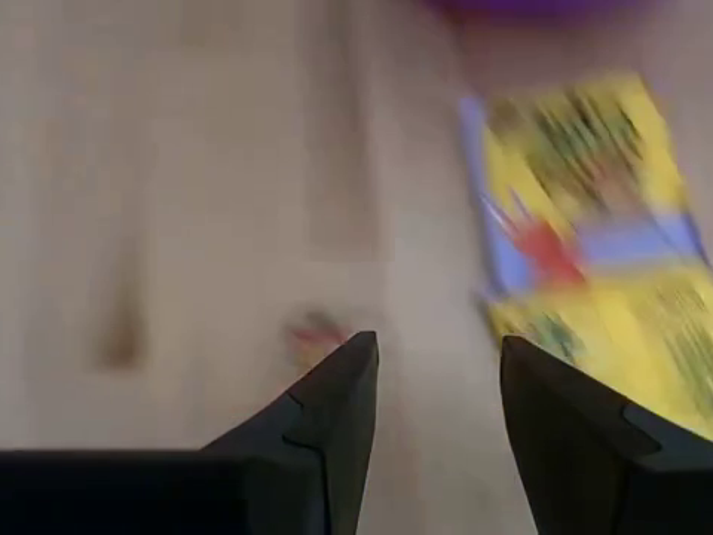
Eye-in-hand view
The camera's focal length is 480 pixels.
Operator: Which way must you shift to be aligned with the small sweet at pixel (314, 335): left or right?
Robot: Left.
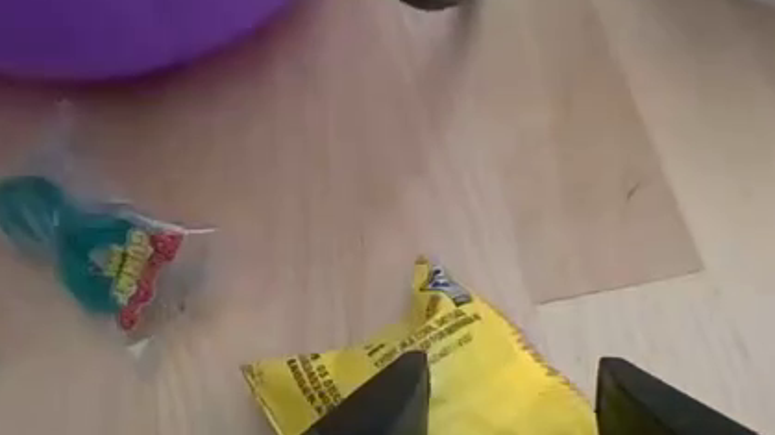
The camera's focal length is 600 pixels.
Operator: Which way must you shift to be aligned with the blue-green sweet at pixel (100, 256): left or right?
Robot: Left.
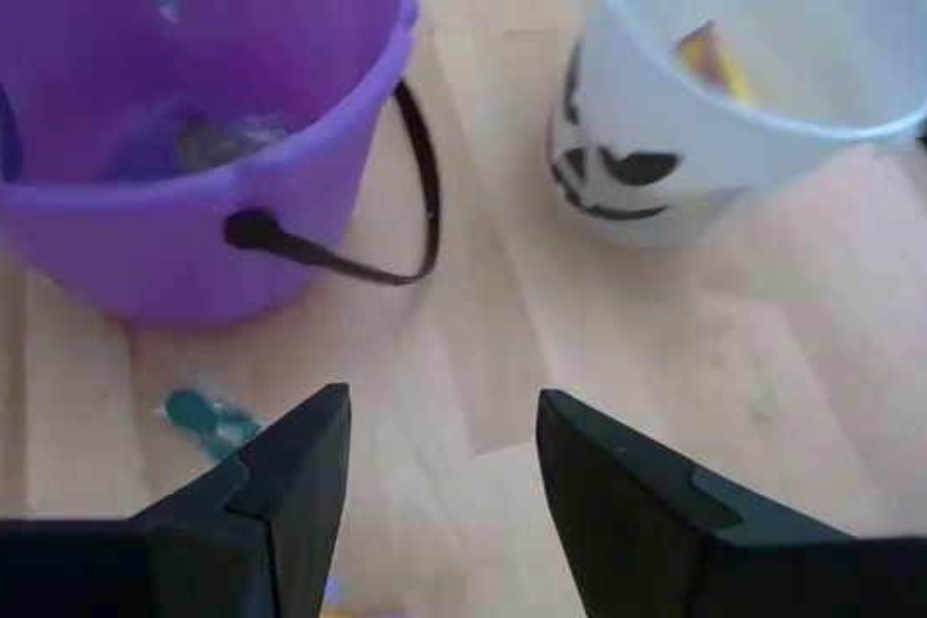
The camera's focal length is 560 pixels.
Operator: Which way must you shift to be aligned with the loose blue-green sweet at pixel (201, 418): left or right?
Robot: Left.
